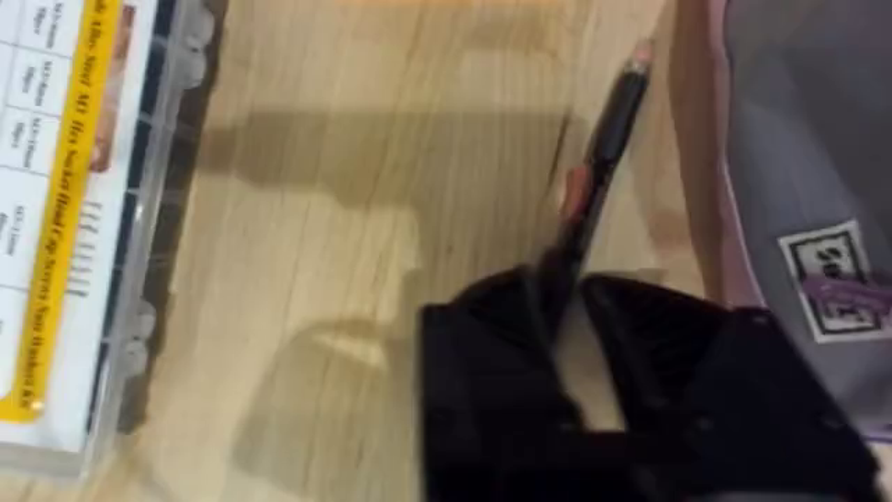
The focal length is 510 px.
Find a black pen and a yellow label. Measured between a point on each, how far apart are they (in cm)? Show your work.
Black pen: pixel (590, 179), depth ~ 19.9 cm
Yellow label: pixel (22, 403), depth ~ 16.0 cm
Difference across the image ~ 20.5 cm
Depth difference = 19.9 - 16.0 = 3.9 cm
Total distance = sqrt(difference across the image**2 + depth difference**2) = sqrt(20.5**2 + 3.9**2) = 20.9 cm
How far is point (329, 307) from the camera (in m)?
0.201
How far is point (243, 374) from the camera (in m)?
0.200
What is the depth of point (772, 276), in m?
0.169
